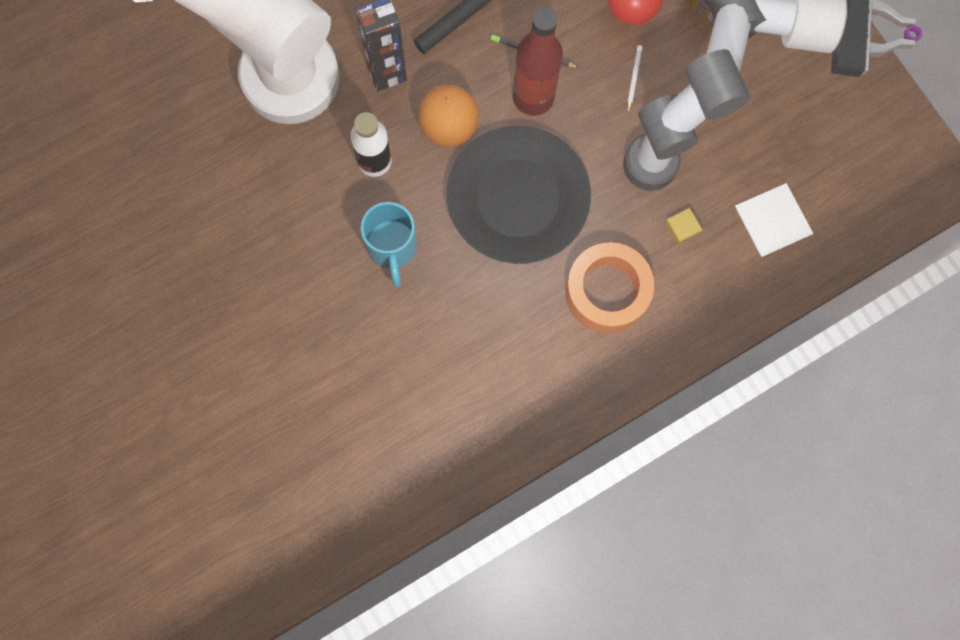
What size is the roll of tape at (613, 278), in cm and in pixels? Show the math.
Physical size ~ 12.2 cm
Edges: (589, 328), (629, 247)
Size in pixels = sqrt((629 - 589)**2 + (328 - 247)**2) = 90 px
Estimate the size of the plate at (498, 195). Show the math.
Physical size ~ 19.8 cm
Edges: (446, 195), (590, 195)
Size in pixels = 590 - 446 = 144 px
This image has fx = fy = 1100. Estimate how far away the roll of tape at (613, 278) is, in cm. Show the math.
Depth = focal length * physical size / size in pixels = 1100 * 12.2 / 90 = 149.1 cm
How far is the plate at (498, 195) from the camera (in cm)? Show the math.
Depth = focal length * physical size / size in pixels = 1100 * 19.8 / 144 = 151.2 cm
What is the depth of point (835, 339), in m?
1.117
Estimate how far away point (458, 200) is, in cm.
151.7
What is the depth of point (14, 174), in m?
1.532
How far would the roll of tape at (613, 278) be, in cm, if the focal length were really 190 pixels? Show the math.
Depth = focal length * physical size / size in pixels = 190 * 12.2 / 90 = 25.8 cm
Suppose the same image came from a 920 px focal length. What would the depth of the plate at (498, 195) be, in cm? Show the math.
Depth = focal length * physical size / size in pixels = 920 * 19.8 / 144 = 126.5 cm
